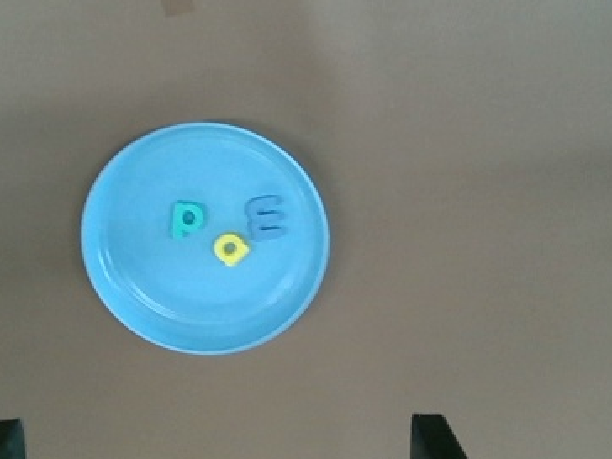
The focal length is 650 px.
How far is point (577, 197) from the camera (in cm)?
54.5
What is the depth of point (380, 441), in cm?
60.3
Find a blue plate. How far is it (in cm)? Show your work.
Location: (202, 221)
Edges: (81, 238), (328, 238)
Size in the image = 328 - 81 = 247 px
Physical size: about 19.9 cm
Depth = focal length * physical size / size in the image = 650 * 19.9 / 247 = 52.4 cm
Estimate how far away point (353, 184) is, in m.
0.54
